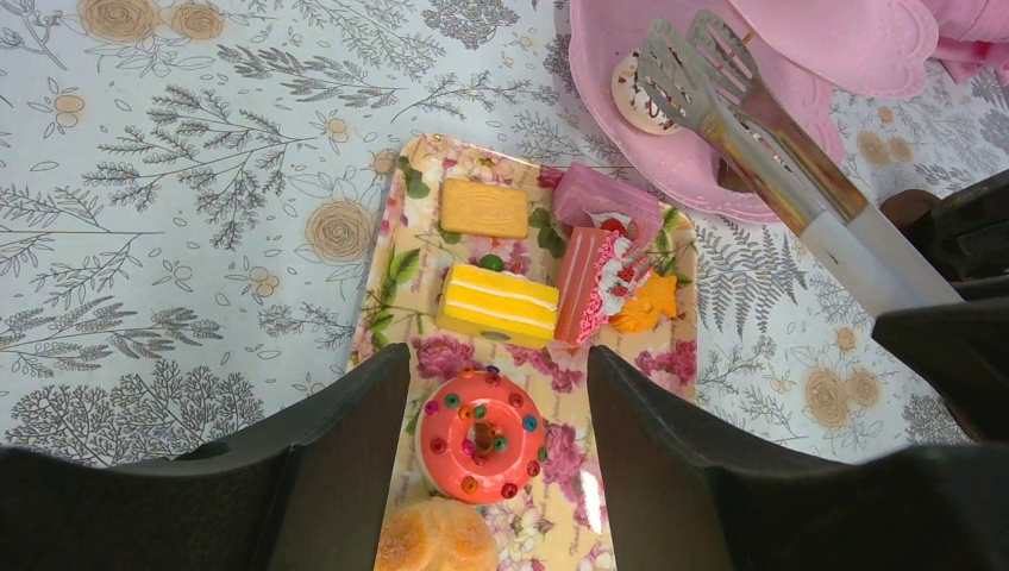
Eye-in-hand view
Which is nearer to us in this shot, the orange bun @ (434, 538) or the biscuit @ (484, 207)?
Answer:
orange bun
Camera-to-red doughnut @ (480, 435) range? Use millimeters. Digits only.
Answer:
266
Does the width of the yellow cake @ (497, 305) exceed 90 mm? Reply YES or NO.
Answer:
NO
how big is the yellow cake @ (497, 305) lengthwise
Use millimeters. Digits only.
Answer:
66
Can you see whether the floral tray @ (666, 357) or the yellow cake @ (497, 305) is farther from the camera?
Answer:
floral tray
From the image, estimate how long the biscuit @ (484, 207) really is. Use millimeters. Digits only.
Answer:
56
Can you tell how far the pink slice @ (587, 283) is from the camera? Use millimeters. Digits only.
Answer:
298
